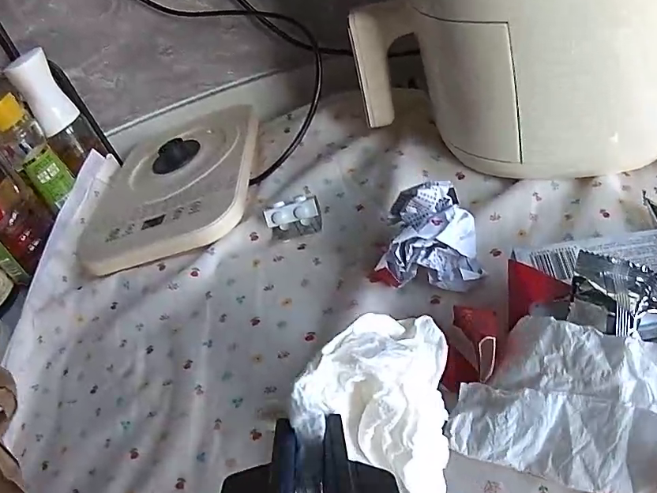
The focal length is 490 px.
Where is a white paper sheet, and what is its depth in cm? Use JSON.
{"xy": [565, 404], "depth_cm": 20.1}
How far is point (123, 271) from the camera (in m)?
0.416
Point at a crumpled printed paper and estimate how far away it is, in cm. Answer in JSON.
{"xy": [430, 238], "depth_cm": 27.1}
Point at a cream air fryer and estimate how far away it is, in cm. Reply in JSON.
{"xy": [541, 24], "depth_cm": 23.3}
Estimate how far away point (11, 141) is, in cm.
43.7
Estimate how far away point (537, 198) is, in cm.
32.1
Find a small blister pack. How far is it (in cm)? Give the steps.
Pixel: (296, 218)
Edge pixels: (267, 225), (319, 210)
Span in the image = sqrt((319 - 267)^2 + (225 - 210)^2) = 54 px
True span: about 4.2 cm
Distance from the camera = focal length * true span / span in the image = 490 * 4.2 / 54 = 38.1 cm
